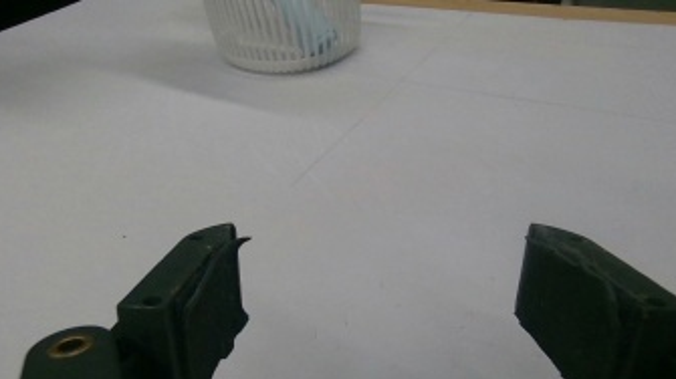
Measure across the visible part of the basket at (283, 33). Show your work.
Real span ≈ 11.5 cm
Edge pixels: (214, 37), (360, 37)
Apparent span = 360 - 214 = 146 px
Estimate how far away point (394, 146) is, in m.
0.256
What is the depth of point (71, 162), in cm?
27.9
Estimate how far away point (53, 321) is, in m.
0.186
